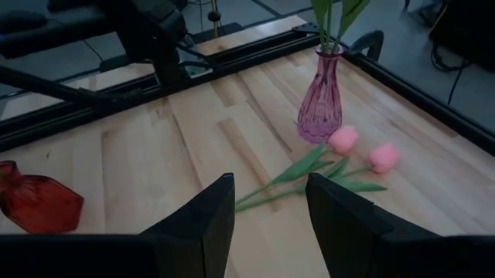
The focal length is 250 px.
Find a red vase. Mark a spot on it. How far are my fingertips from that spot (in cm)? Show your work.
Where the fingertips would meet: at (274, 182), depth ≈ 10.9 cm
Red vase: at (39, 202), depth ≈ 29.8 cm
Ahead = object depth - fingertip depth = 29.8 - 10.9 = 18.9 cm
Right of the fingertips ≈ -26.5 cm
Down from the fingertips ≈ 5.8 cm
Straight-line distance = √(ahead² + right² + down²) = √(18.9² + (-26.5)² + 5.8²) = 33.1 cm
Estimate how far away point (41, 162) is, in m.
0.423
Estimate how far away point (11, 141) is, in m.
0.450
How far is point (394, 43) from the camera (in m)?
2.145
